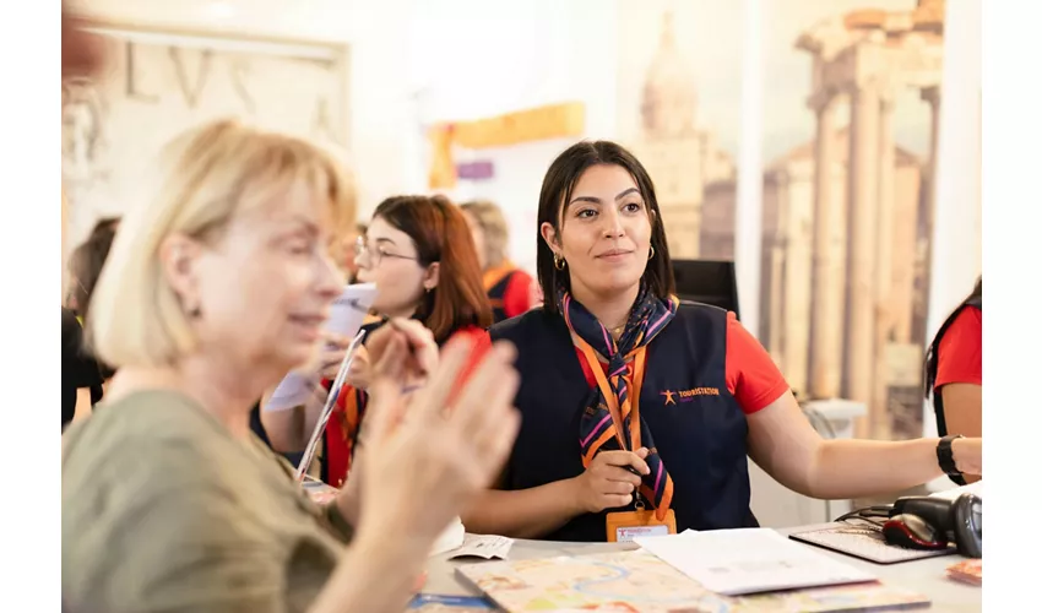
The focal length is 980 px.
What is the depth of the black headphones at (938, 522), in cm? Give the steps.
Edge pixels: (883, 526), (981, 527)
Actual span ≈ 12.5 cm
Span in the image = √((981 − 883)² + (527 − 526)²) = 98 px
Distance from the camera = focal length × actual span / span in the image = 980 × 12.5 / 98 = 125.0 cm
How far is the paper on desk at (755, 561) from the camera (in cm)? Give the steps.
Edge pixels: (635, 539), (875, 578)
Actual span ≈ 28.3 cm
Span in the image = √((875 − 635)² + (578 − 539)²) = 243 px
Distance from the camera = focal length × actual span / span in the image = 980 × 28.3 / 243 = 114.1 cm
